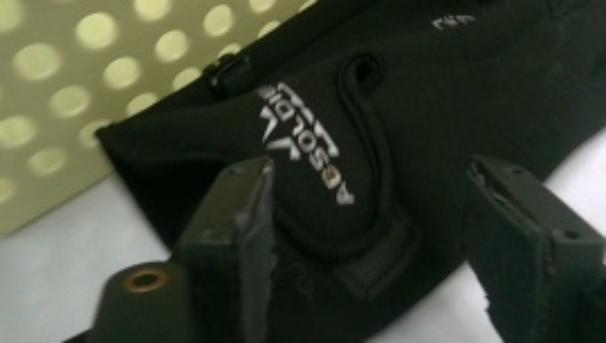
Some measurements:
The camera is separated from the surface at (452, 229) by 0.123 metres.
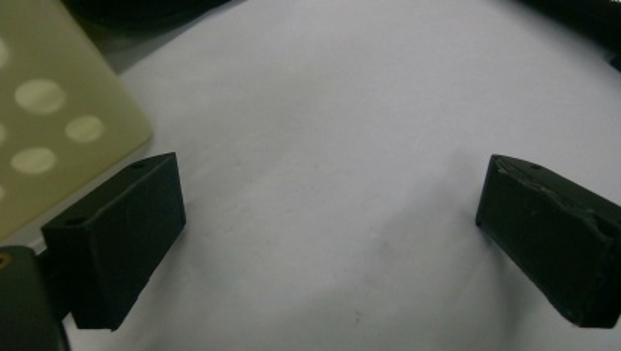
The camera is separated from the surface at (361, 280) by 0.093 metres.
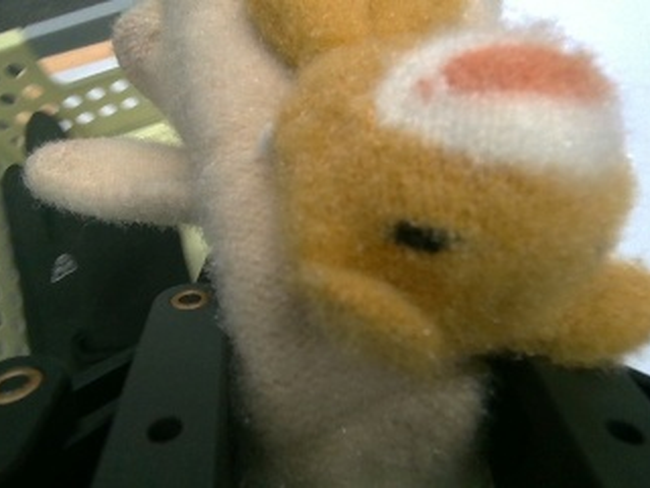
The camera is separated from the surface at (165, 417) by 0.054 metres.
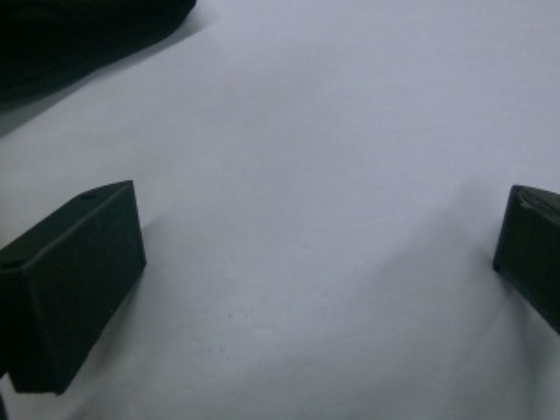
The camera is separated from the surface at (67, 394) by 0.088 metres.
